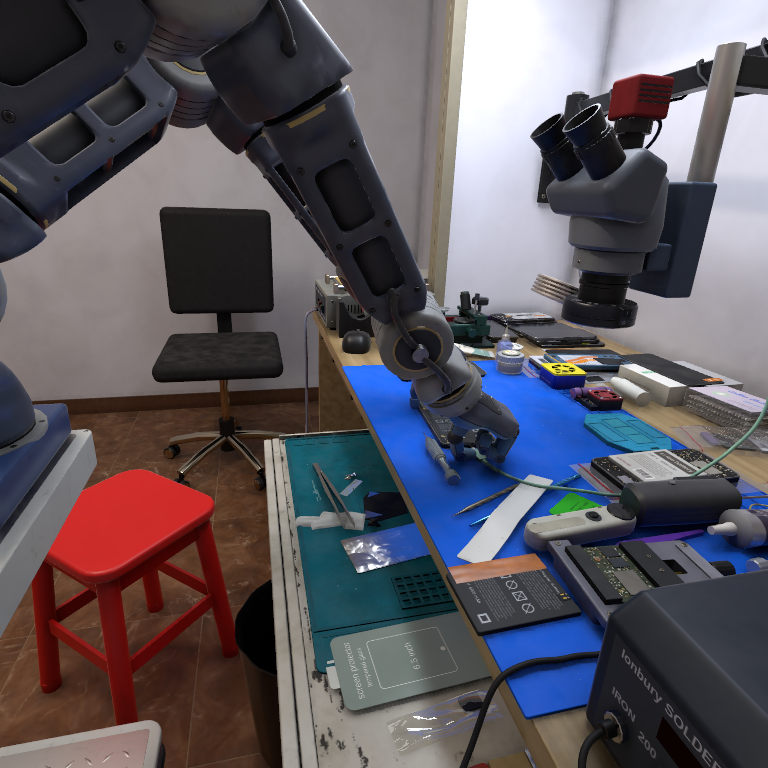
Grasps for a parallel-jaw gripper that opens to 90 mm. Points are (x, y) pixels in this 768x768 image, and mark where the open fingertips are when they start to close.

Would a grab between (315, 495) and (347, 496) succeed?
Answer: Yes

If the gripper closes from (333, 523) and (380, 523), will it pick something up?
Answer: No

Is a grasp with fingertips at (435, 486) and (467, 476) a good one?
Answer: Yes

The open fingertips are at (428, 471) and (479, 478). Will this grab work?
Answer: No

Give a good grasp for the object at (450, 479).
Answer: [[425, 476], [478, 485]]

